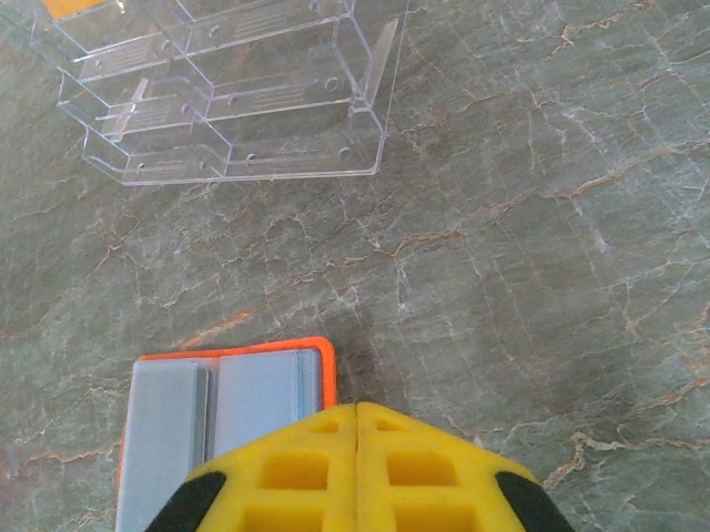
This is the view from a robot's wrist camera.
Of pixel (418, 223) and pixel (159, 268), the lower depth value goes to pixel (418, 223).
Measured in 3D, the distance from pixel (604, 223) to pixel (418, 223) is 0.072m.
The camera's distance to pixel (42, 161) is greater than its distance to pixel (604, 223) by 0.205m.
Of pixel (70, 149) and pixel (275, 261), nearest the camera position is pixel (275, 261).
The distance separating pixel (70, 149) and pixel (419, 225) is roughly 0.312m.
Along the camera's viewing axis, pixel (419, 225) is 0.190m out.
